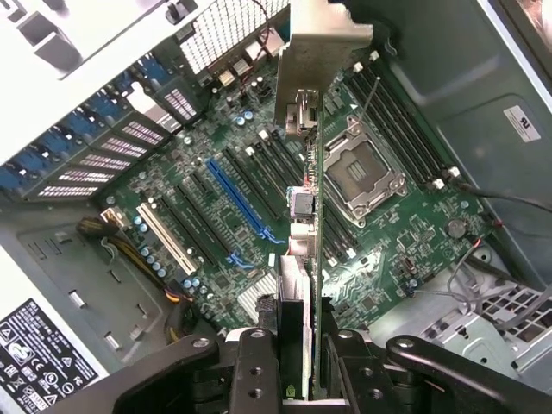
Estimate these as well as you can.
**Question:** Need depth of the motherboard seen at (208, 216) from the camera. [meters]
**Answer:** 0.351m.

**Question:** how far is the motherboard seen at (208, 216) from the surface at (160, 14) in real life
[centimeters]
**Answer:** 19.7cm.

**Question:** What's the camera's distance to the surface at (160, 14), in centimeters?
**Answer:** 19.7cm.

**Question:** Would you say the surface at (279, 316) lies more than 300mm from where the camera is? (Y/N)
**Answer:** N.

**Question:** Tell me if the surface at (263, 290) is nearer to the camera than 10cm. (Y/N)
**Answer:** N.

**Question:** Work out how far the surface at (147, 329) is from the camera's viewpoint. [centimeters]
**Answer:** 28.5cm.

